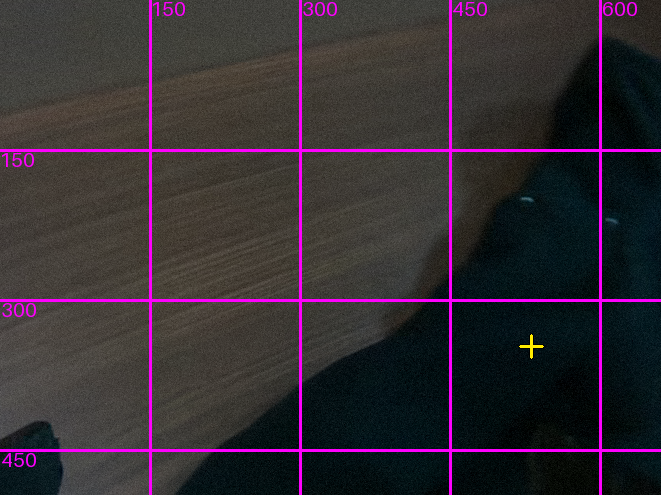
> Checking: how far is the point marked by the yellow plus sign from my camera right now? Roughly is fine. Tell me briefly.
It's 24 cm away.
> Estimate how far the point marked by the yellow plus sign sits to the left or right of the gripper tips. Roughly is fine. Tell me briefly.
11 cm right, roughly.
